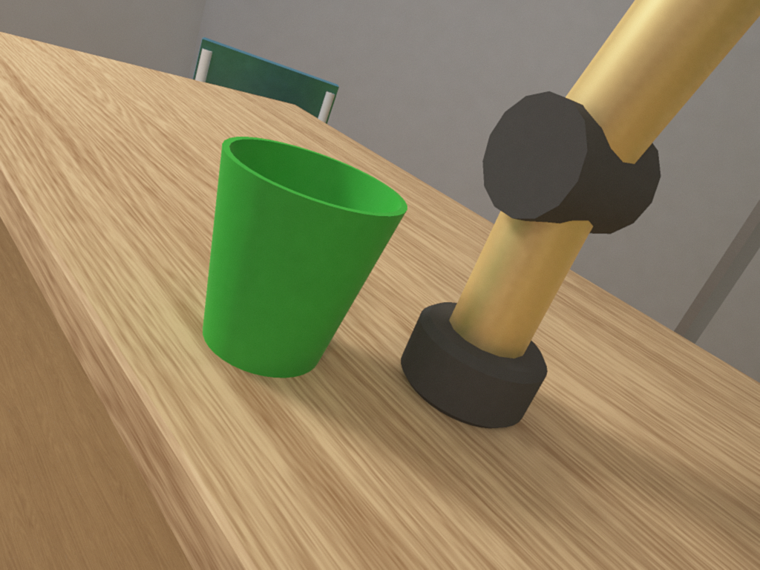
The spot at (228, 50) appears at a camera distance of one hundred sixty-four centimetres.
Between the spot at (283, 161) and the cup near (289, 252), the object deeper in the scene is the spot at (283, 161).
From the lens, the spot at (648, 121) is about twenty-three centimetres away.
